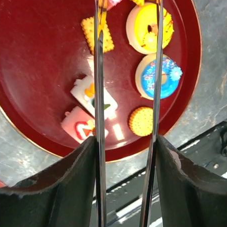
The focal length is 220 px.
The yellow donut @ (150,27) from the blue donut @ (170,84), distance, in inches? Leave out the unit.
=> 3.4
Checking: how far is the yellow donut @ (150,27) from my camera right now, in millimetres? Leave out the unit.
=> 294
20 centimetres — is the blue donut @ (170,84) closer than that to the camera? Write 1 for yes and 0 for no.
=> 0
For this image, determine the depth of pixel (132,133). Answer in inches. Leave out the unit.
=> 13.8
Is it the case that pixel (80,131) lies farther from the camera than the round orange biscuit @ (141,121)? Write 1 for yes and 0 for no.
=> 0
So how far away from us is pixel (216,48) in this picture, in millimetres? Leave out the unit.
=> 376
